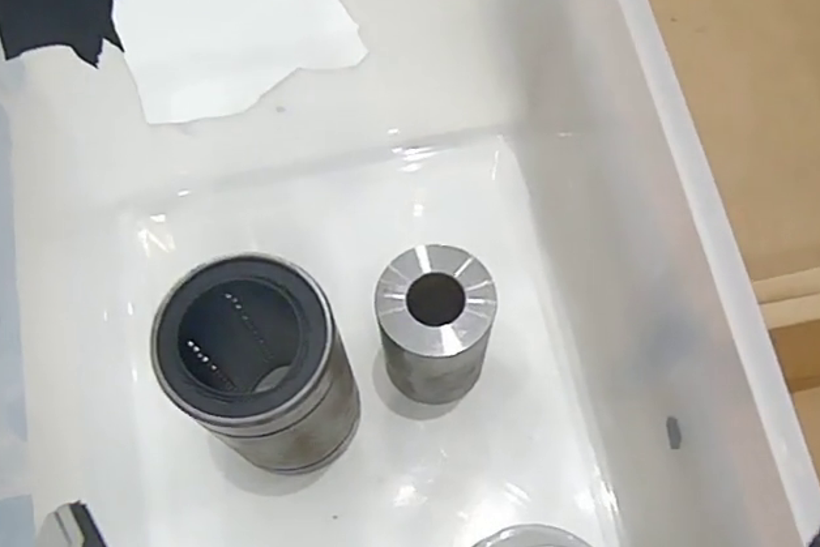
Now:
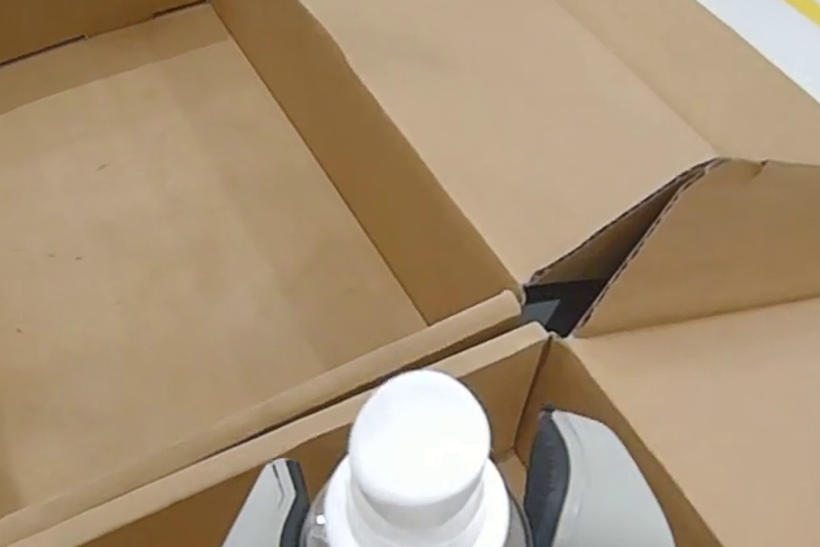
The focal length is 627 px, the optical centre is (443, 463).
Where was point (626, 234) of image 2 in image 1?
out of view
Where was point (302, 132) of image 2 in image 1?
out of view
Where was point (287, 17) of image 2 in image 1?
out of view
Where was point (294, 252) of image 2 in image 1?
out of view
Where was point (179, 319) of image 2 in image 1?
[803, 119]
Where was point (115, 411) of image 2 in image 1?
[749, 192]
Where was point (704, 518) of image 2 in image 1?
out of view
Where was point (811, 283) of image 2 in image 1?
out of view
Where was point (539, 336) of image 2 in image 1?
out of view
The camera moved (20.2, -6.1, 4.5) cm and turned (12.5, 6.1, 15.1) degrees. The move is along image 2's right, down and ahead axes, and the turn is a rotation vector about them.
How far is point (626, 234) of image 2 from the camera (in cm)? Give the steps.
In image 1: out of view, so can't triangulate
Estimated depth ≈ 17.5 cm
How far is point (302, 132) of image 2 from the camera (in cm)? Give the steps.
In image 1: out of view, so can't triangulate
Estimated depth ≈ 30.1 cm
